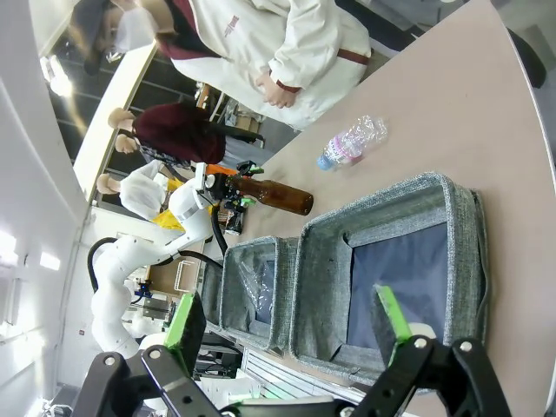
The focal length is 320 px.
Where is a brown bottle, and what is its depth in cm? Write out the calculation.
Position in the image: (274, 195)
Edge pixels: (266, 204), (274, 181)
Apparent size = √((274 − 266)² + (204 − 181)²) = 24 px
Real size ≈ 5.0 cm
Distance from the camera = focal length × real size ÷ apparent size = 320 × 5.0 ÷ 24 = 66.7 cm
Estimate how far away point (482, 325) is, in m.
0.26
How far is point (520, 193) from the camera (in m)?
0.27
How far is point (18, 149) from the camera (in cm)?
211.2
